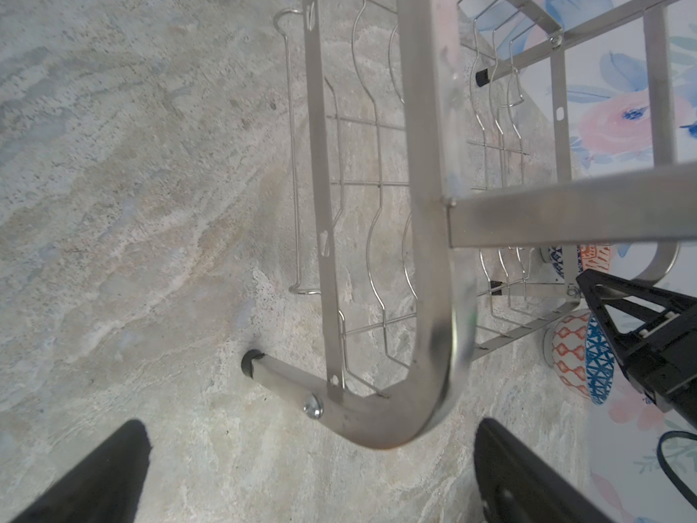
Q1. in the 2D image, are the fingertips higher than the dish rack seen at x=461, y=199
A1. No.

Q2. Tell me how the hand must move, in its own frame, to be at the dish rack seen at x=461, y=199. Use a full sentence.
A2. The TCP reaches the dish rack after a tool-frame translation of 45 mm right, 54 mm up and 31 mm forward.

